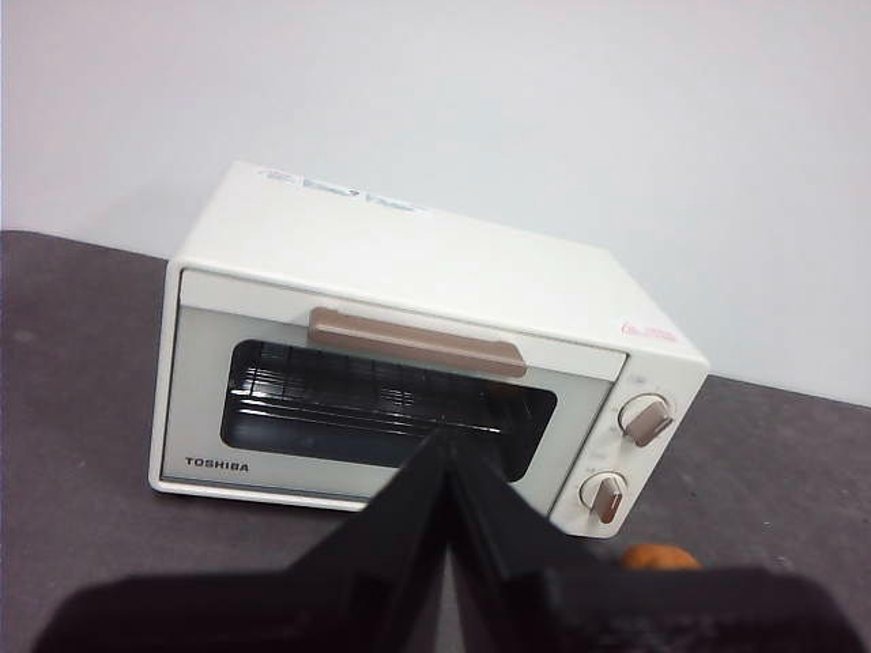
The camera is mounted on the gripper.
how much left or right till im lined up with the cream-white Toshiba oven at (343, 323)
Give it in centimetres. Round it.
6 centimetres left

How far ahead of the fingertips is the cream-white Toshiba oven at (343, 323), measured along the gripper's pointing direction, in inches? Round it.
9 inches

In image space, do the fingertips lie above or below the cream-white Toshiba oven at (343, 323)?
below

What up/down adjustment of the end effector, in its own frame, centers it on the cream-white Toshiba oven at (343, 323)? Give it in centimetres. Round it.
5 centimetres down

